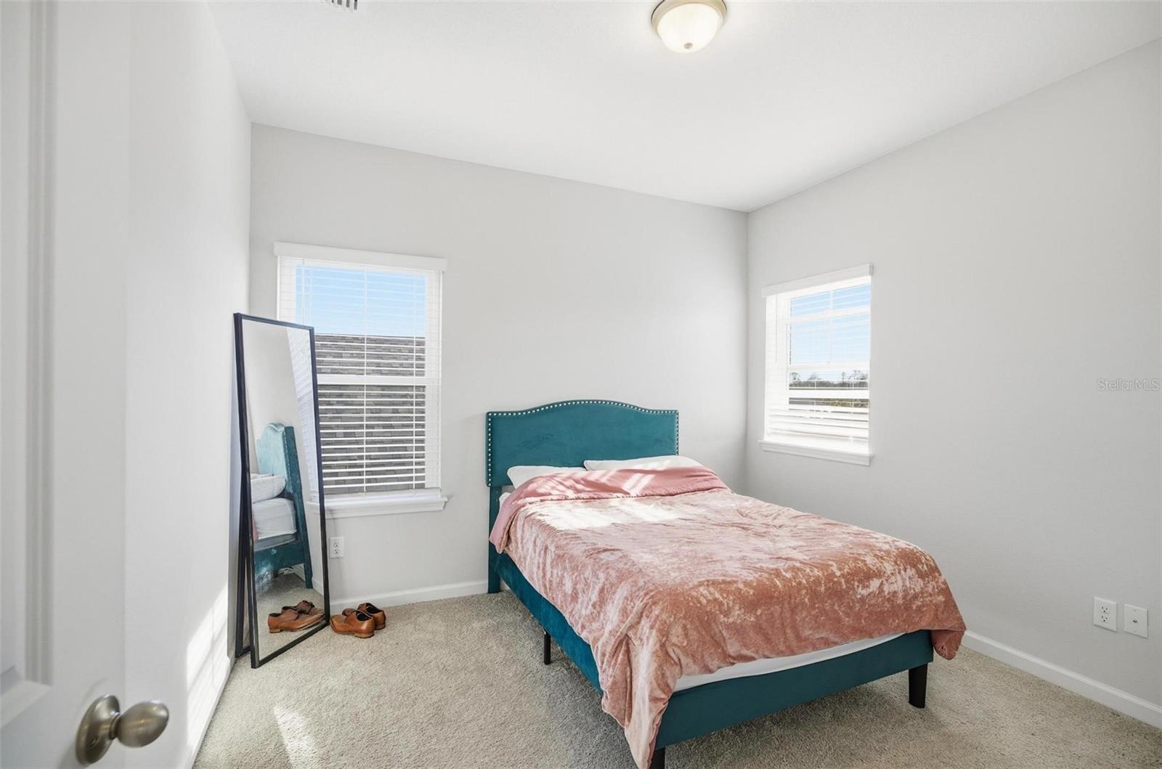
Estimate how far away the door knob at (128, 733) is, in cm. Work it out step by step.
Endpoints: (74, 740), (168, 709)
True span ≈ 11.8 cm
Span in pixels = √((168 - 74)² + (740 - 709)²) = 99 px
Focal length ≈ 510 px
Depth = focal length × true span / span in pixels = 510 × 11.8 / 99 = 60.8 cm
